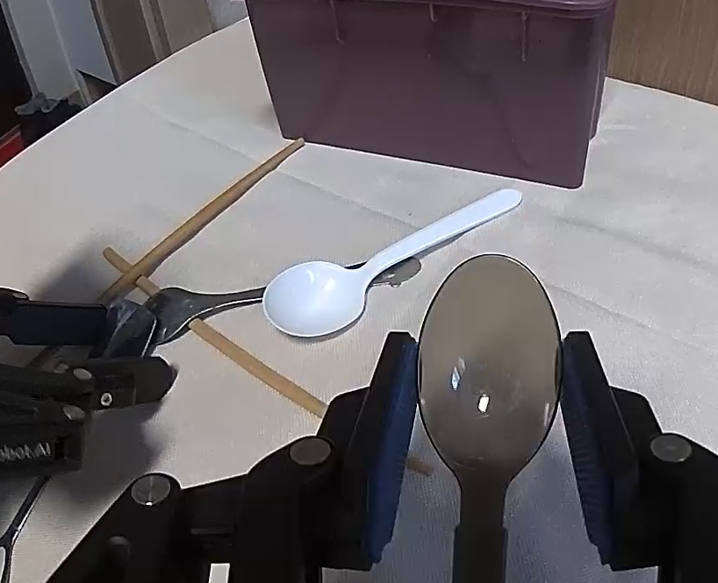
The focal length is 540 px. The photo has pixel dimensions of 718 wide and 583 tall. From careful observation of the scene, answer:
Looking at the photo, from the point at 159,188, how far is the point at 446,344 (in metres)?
0.24

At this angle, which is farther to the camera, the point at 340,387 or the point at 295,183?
the point at 295,183

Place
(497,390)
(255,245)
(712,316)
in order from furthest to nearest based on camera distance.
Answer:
1. (255,245)
2. (712,316)
3. (497,390)

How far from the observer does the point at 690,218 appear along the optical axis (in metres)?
0.22

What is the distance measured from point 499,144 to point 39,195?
30.7 cm

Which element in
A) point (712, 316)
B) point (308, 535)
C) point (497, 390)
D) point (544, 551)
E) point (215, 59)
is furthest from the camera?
point (215, 59)

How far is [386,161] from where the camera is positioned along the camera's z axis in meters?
0.29

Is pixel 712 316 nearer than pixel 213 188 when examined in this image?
Yes

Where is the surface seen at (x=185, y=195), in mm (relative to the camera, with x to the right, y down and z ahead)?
(-102, -52, 299)

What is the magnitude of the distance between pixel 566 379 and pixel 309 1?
21.1 cm

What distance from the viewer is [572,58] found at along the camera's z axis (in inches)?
7.70

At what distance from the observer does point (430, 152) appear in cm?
27.6

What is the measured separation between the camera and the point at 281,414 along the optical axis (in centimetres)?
20.1

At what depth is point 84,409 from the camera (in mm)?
168

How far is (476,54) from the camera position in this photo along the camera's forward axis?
0.709ft

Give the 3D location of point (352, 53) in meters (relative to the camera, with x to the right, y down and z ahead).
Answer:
(-0.007, -0.115, 0.247)

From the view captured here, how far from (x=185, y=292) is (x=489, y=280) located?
15.7 centimetres

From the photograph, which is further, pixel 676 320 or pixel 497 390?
pixel 676 320

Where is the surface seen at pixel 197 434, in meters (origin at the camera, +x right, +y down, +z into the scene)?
(-0.065, 0.056, 0.201)

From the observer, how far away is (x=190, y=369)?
0.726ft

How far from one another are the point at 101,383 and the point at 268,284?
9.4 centimetres

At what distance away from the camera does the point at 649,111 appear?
286 mm

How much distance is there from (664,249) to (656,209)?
0.03 metres
